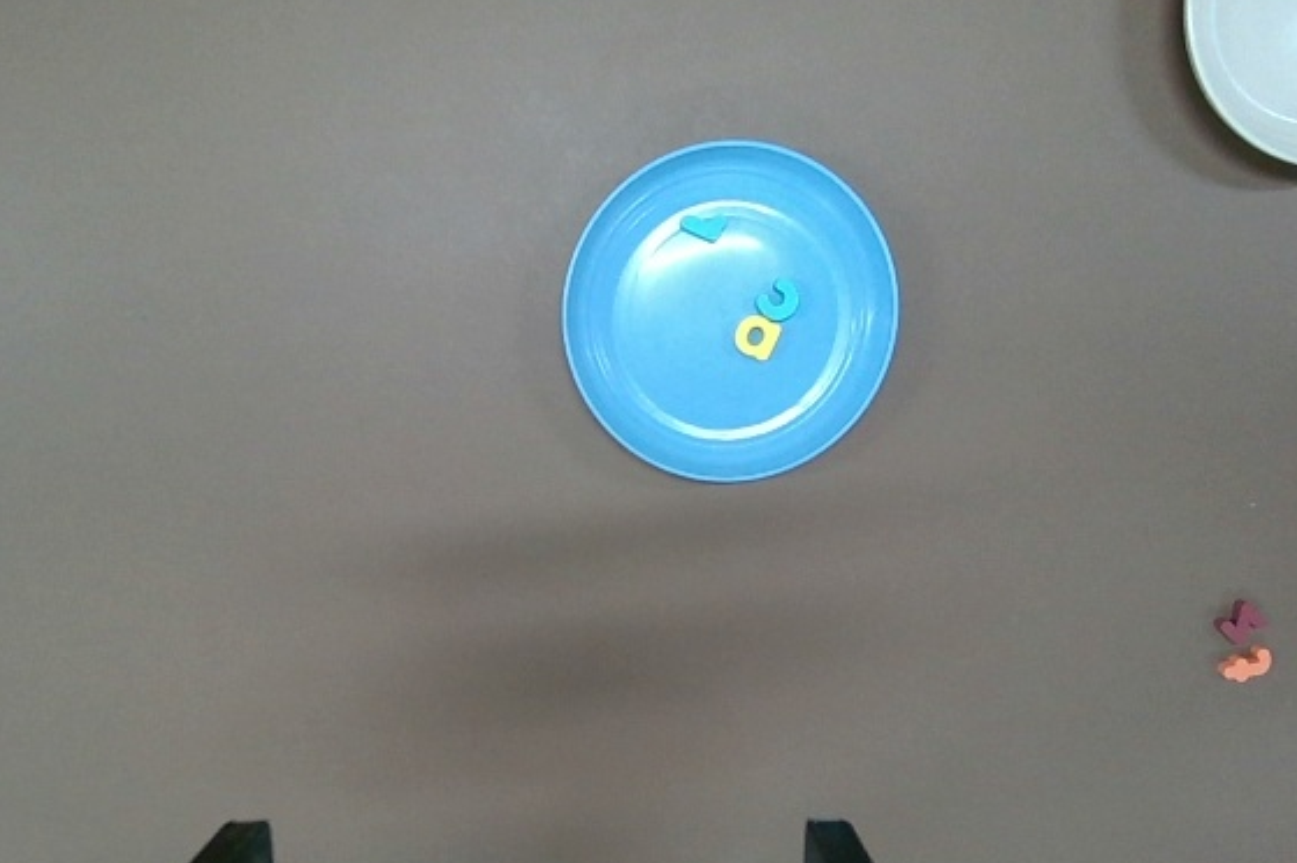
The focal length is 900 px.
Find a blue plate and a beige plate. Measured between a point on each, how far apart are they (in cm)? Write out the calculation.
Blue plate: pixel (662, 374), depth ≈ 55.1 cm
Beige plate: pixel (1265, 38), depth ≈ 50.9 cm
Difference across the image ≈ 38.9 cm
Depth difference = 55.1 - 50.9 = 4.2 cm
Straight-line distance = √(difference across the image² + depth difference²) = √(38.9² + 4.2²) = 39.1 cm
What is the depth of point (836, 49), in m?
0.520
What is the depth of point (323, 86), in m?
0.527
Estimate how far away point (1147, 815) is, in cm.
61.2
